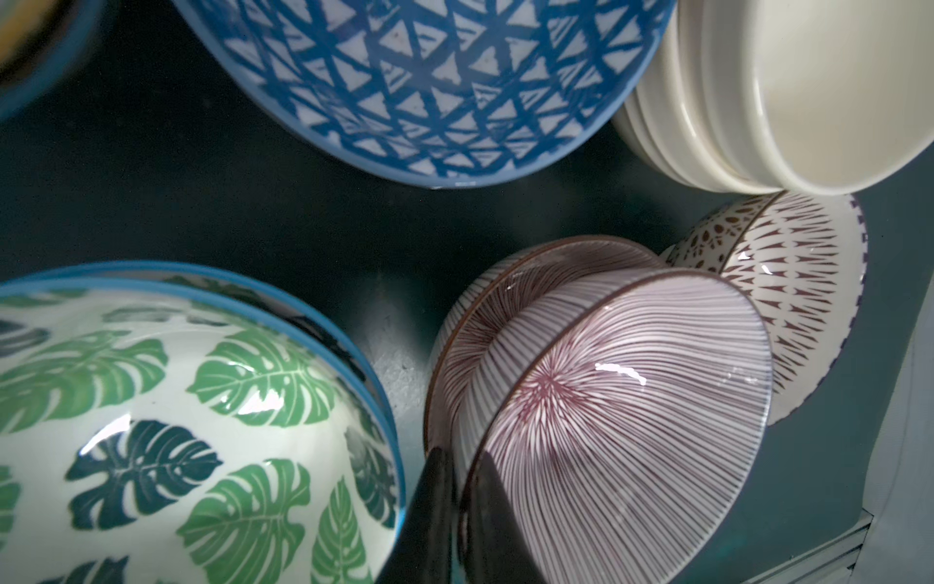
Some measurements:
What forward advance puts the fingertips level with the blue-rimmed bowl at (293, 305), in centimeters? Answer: ~1.1 cm
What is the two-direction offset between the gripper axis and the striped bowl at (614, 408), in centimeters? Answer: 6.6 cm right, 2.1 cm down
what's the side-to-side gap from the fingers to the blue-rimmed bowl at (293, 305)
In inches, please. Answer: 1.7 in left
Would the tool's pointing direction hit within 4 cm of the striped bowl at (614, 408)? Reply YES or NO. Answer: NO
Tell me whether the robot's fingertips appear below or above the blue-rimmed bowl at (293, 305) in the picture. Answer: below
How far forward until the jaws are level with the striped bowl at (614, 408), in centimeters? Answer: ~4.1 cm
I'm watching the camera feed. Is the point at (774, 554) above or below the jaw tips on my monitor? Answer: below
